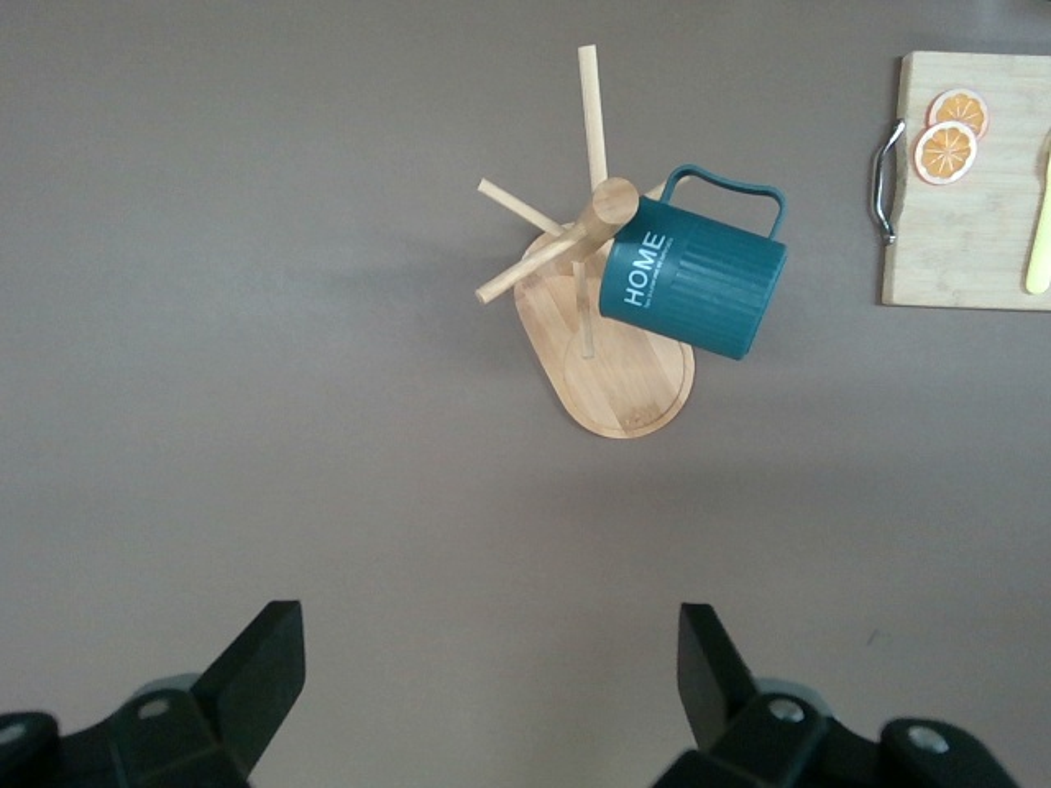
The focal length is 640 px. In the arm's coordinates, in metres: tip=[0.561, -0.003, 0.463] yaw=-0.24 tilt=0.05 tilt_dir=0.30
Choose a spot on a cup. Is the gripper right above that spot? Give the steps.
Cup: pixel (687, 278)
Where the gripper would land: (500, 434)
Gap right in the picture ≈ 0.112 m
Gap up in the picture ≈ 0.119 m
Picture right, in the arm's axes = (cos(yaw), sin(yaw)) = (cos(-0.24), sin(-0.24)) = (0.971, -0.238)
Picture up, in the arm's axes = (-sin(yaw), cos(yaw)) = (0.238, 0.971)
Move = gap right × picture right + gap up × picture up = 0.112 × (0.971, -0.238) + 0.119 × (0.238, 0.971) = (0.137, 0.089) m
New position = tip + move = (0.561, -0.003) + (0.137, 0.089) = (0.698, 0.086) m
Distance to move = √(0.137² + 0.089²) = 0.163 m
Lined up (within 0.02 m)? 0.163 ≥ 0.02, so no
